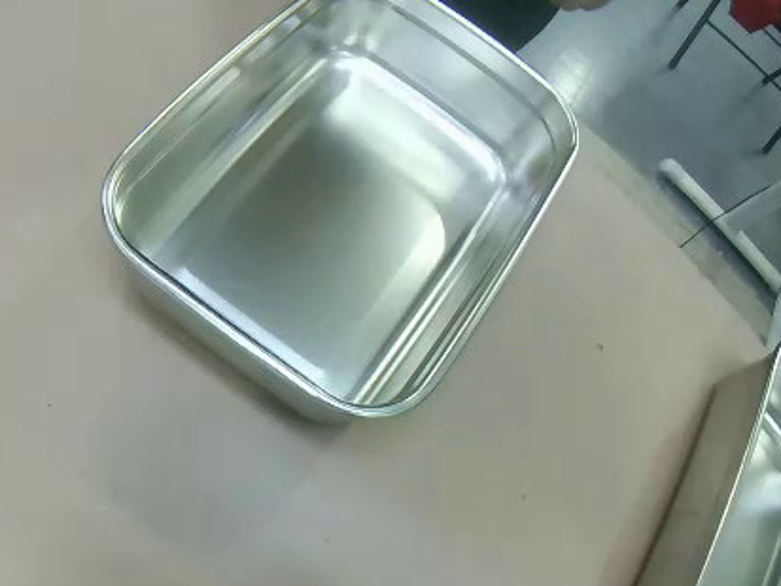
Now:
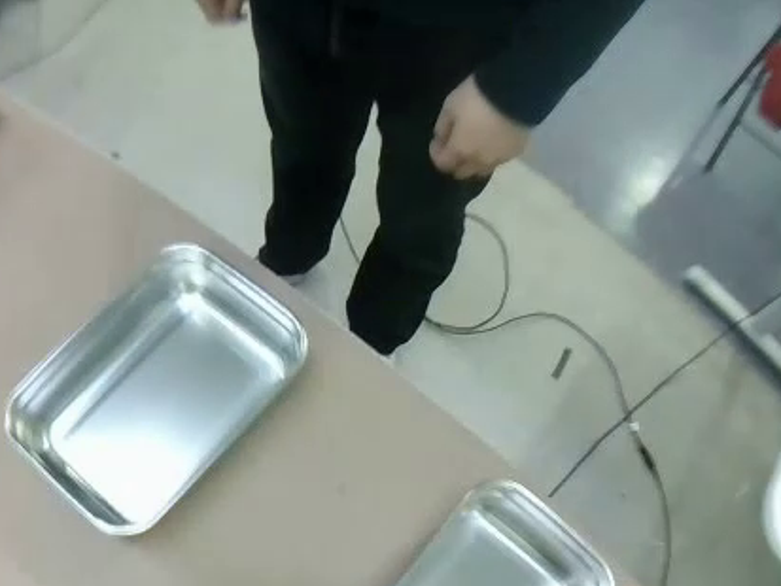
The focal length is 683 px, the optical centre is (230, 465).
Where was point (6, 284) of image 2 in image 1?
[38, 41]
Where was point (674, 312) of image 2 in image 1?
[652, 204]
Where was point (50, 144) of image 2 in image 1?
out of view
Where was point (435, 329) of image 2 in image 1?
hidden
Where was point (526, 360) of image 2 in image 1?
hidden
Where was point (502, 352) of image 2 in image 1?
hidden
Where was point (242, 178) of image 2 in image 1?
hidden
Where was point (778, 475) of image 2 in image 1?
out of view
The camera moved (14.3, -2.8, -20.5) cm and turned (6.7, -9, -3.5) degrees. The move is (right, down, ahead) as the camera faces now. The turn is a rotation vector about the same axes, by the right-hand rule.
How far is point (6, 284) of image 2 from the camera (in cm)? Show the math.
Same point in image 1: (38, 41)
Lens distortion: too large to triangulate
Depth by eye ≈ 50.8 cm
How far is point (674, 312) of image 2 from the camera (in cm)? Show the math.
Same point in image 1: (652, 204)
Lens distortion: too large to triangulate
Depth by eye ≈ 144.9 cm
